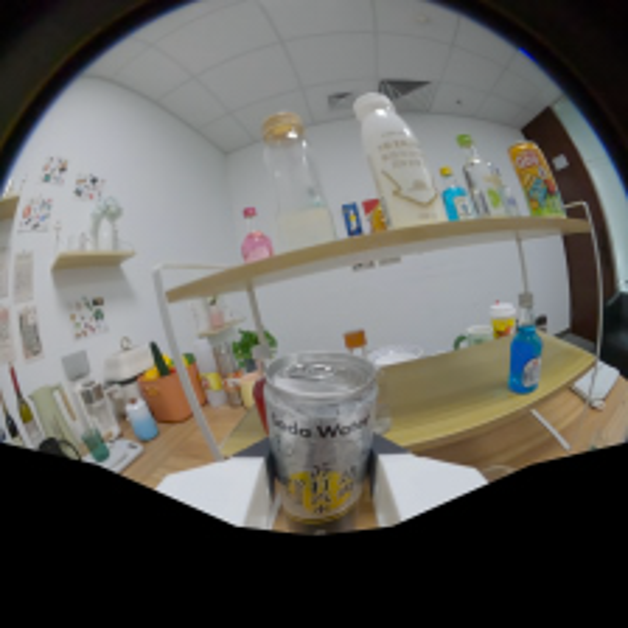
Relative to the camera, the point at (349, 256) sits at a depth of 6.9 inches.
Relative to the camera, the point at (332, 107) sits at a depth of 60.6 inches.
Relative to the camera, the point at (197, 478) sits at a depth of 2.8 inches.
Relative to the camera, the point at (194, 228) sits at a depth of 56.4 inches.
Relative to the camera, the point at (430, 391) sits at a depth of 9.8 inches.
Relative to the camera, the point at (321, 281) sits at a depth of 79.2 inches.
